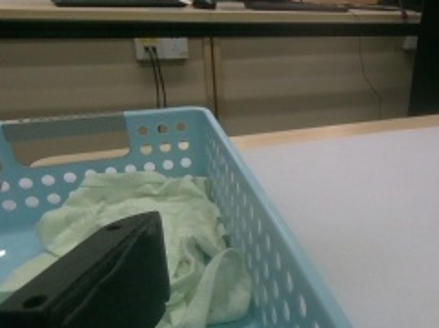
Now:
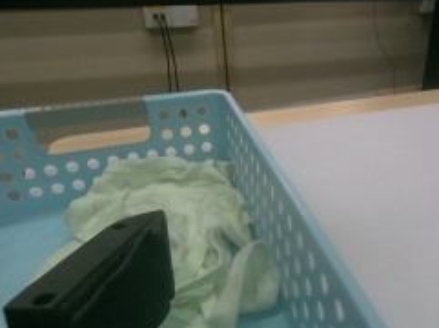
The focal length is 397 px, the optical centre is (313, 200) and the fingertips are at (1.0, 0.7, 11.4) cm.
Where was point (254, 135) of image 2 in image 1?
[232, 150]
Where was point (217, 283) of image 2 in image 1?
[188, 292]
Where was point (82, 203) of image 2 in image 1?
[55, 215]
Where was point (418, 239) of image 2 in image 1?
[396, 252]
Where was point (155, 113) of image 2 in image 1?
[134, 128]
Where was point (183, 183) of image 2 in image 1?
[160, 197]
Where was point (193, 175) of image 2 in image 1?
[171, 190]
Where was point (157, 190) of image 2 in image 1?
[134, 204]
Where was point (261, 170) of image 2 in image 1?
[235, 181]
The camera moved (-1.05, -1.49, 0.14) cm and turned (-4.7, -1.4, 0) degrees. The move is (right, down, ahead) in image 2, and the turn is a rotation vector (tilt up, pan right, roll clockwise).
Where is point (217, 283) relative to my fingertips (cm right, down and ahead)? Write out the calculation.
In image 1: (188, 292)
Lens distortion: small
Without the rotation = (188, 292) rotated by (4.7, 1.4, 0) degrees = (200, 258)
Parallax in y = 258 - 283 = -25 px
Pixels from centre = 258 - 200 = 58 px
Depth = (focal length * move down - pixels from centre * move ahead) / parallax = (397 * (-1.49) - 58 * 0.14) / (-25) = (-591.53 - 8.12) / (-25) = -599.65 / (-25) = 24.0 cm
Right of the camera = (x - centre x) * depth / focal length = (217 - 313) * 24.0 / 397 = -5.8 cm
Down from the camera = (y - centre y) * depth / focal length = (283 - 200) * 24.0 / 397 = 5.0 cm
Offset = (right, down, depth) - fingertips = (-5.8, 5.0, 24.0) - (1.0, 0.7, 11.4) = (-6.8, 4.3, 12.6) cm
Between the fingers? no
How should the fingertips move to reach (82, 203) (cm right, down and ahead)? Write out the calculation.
In image 1: (55, 215)
Lens distortion: small
Without the rotation = (55, 215) rotated by (4.7, 1.4, 0) degrees = (69, 182)
Parallax in y = 182 - 203 = -21 px
Pixels from centre = 182 - 200 = -18 px
Depth = (focal length * move down - pixels from centre * move ahead) / parallax = (397 * (-1.49) - (-18) * 0.14) / (-21) = (-591.53 - (-2.52)) / (-21) = -589.01 / (-21) = 28.0 cm
Right of the camera: about -16.5 cm
Down from the camera: about 0.2 cm
Offset = (right, down, depth) - fingertips = (-16.5, 0.2, 28.0) - (1.0, 0.7, 11.4) = (-17.5, -0.5, 16.6) cm
Between the fingers? no
